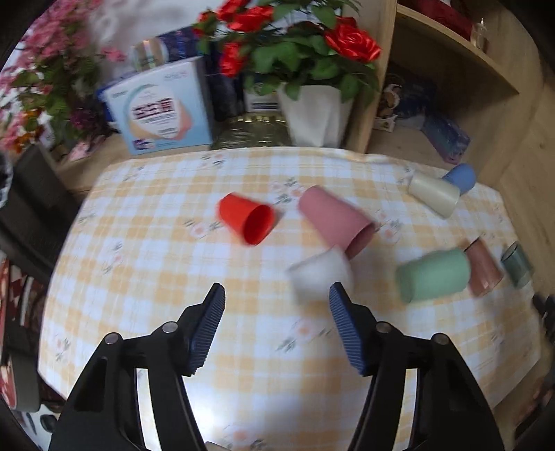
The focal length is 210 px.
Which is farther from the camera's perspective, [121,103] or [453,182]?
[121,103]

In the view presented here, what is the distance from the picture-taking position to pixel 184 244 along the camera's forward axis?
1.021 ft

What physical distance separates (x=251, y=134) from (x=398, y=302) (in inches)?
20.15

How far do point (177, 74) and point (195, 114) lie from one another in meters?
0.117

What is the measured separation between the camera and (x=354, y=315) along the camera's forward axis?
0.080m

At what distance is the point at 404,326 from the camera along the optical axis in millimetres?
234

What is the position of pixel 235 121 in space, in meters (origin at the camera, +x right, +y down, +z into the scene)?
(-0.119, -0.323, 0.569)

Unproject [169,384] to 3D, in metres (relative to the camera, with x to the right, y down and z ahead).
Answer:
(-0.030, 0.044, 0.043)

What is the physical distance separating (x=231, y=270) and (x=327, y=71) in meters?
0.321

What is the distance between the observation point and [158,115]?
1.365 feet

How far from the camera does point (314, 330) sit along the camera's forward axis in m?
0.241

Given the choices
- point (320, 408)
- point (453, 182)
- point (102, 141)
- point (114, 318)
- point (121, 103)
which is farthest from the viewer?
point (102, 141)

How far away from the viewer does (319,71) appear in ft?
0.789

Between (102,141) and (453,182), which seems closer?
(453,182)

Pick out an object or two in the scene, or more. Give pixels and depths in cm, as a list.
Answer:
- checked tablecloth (173, 278): 27.9 cm

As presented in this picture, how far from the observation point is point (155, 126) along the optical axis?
1.454ft

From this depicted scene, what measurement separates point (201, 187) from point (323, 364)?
1.160 ft

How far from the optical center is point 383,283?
0.272 meters
